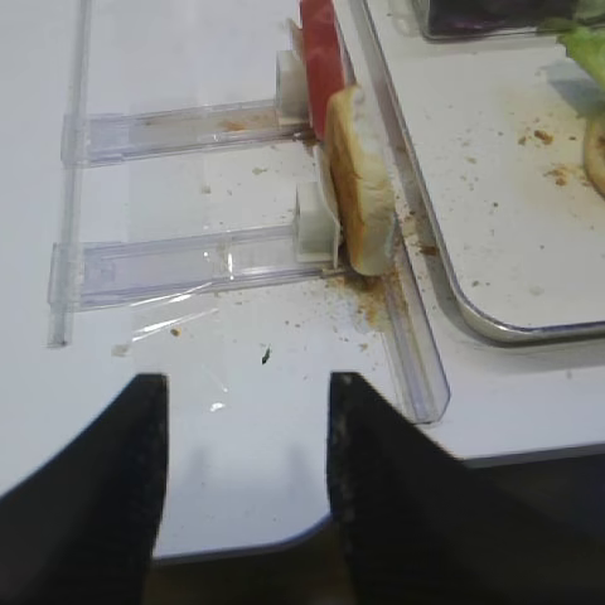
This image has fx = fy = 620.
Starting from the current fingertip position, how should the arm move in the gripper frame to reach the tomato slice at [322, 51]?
The fingertips need to go 4.2 cm right, 6.0 cm up and 23.7 cm forward.
